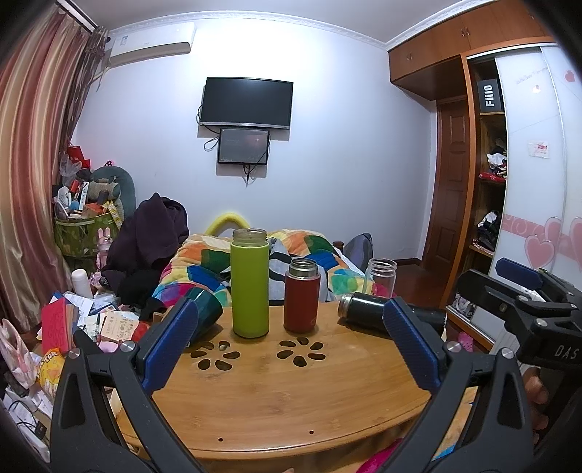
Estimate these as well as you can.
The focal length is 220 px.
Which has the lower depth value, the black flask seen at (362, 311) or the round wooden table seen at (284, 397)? the round wooden table
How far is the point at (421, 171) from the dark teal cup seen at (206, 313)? around 263.2 cm
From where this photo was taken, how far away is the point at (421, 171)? around 219.9 cm
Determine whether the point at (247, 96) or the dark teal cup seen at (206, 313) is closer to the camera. the dark teal cup seen at (206, 313)
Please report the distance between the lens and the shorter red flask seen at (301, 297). around 36.1 cm
